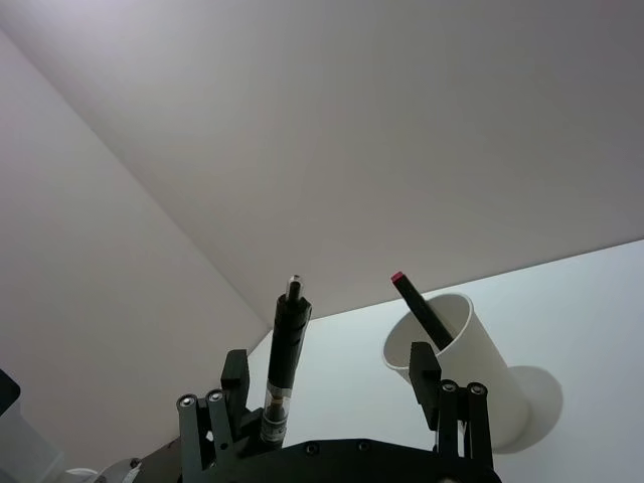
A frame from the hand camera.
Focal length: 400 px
The camera sees the spot at 273,140 at a depth of 0.63 m.
The camera sees the spot at 288,363 at a depth of 0.16 m.
The camera sees the spot at 125,87 at a depth of 0.75 m.
